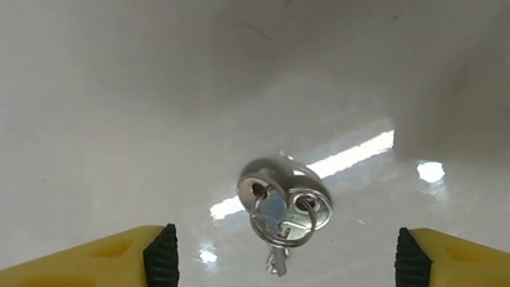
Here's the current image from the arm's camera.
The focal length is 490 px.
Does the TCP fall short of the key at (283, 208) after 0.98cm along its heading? yep
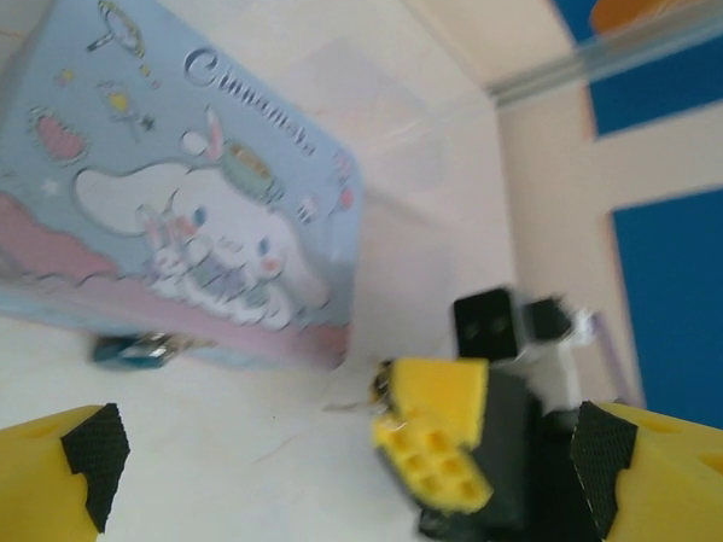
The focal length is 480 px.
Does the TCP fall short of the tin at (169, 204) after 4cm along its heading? yep
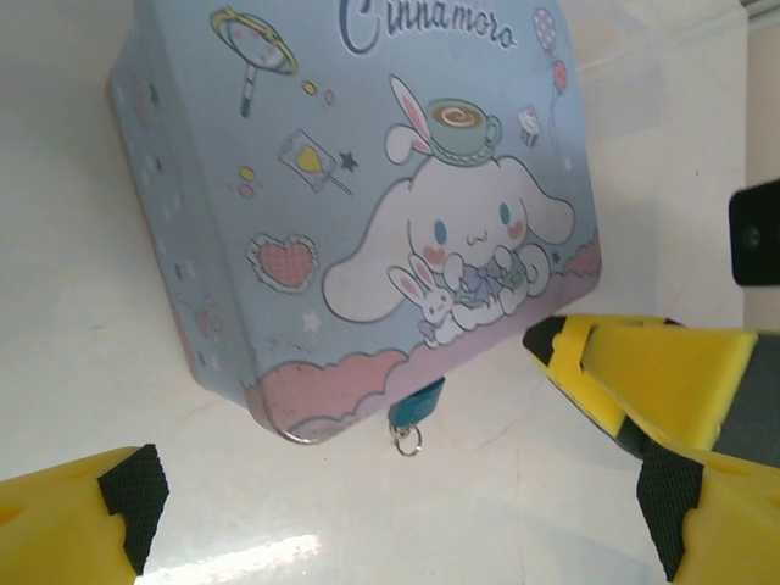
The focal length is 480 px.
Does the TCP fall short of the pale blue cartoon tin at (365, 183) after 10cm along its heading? nope
